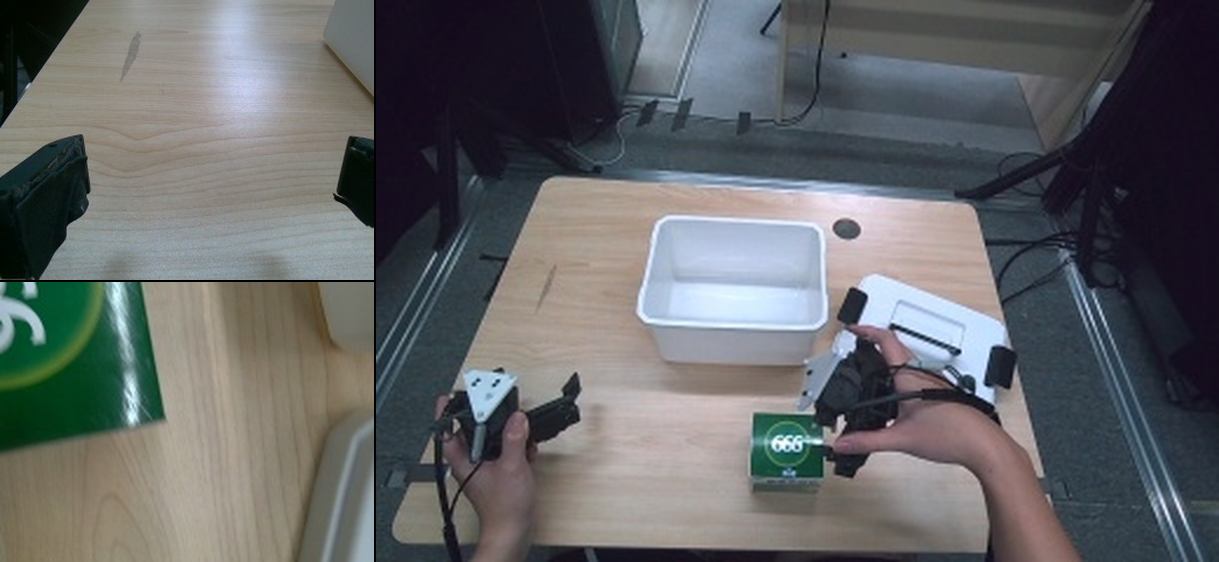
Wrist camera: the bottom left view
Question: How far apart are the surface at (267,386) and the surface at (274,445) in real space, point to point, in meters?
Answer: 0.027 m

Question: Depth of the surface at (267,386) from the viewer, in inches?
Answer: 8.1 in

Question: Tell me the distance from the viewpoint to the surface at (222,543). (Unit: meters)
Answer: 0.203 m

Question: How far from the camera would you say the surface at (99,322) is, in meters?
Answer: 0.110 m

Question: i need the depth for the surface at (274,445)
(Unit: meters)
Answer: 0.209 m

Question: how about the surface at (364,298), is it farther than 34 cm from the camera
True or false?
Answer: false

